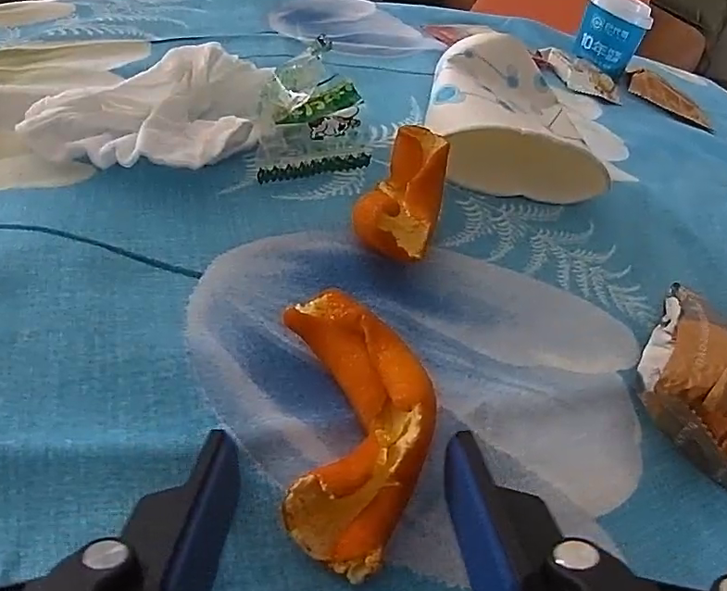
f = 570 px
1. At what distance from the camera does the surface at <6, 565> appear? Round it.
Roughly 3 in from the viewpoint.
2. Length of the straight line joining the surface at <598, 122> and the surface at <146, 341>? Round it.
Around 12 in.
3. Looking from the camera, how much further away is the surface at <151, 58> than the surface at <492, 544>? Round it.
Around 7 in, I think.
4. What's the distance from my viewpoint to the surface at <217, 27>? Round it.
Somewhere near 12 in.
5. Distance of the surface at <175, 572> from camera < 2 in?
No.
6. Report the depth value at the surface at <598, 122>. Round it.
Maybe 13 in.
